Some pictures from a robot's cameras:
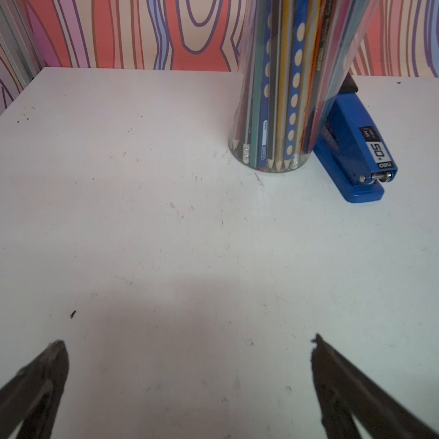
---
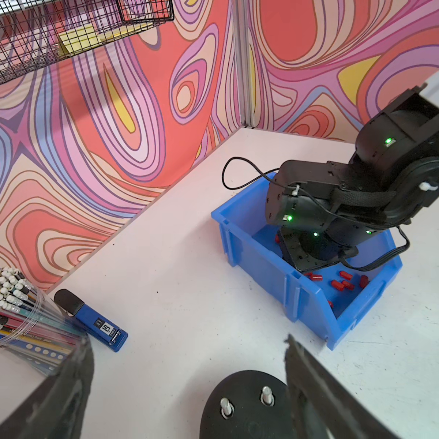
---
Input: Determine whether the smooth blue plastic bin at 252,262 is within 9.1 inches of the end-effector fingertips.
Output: No.
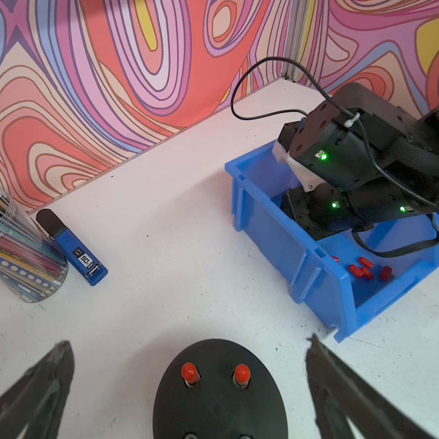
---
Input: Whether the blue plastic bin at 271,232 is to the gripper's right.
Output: Yes.
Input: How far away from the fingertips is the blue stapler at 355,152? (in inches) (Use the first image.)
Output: About 8.2 inches.
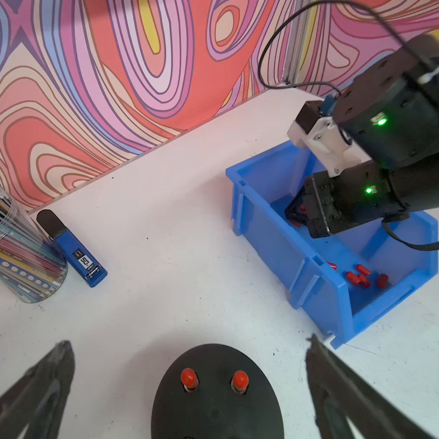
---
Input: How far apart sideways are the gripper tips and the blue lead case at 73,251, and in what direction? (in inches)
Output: 7.0 inches to the left.
